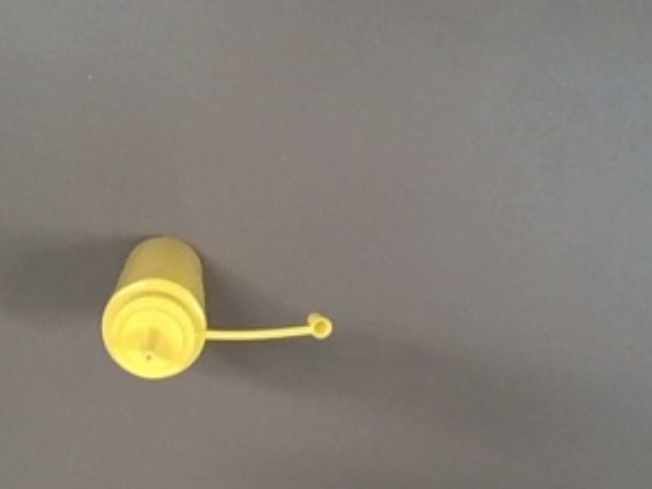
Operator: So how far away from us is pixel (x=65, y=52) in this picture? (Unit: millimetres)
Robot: 497 mm
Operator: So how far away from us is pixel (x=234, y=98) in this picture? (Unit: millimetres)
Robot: 513 mm
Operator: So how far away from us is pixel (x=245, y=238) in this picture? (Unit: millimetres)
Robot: 527 mm
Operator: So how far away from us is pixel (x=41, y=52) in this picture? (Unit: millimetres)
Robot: 495 mm
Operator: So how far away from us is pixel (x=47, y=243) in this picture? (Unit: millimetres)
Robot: 513 mm
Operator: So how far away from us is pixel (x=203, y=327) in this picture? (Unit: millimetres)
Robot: 389 mm
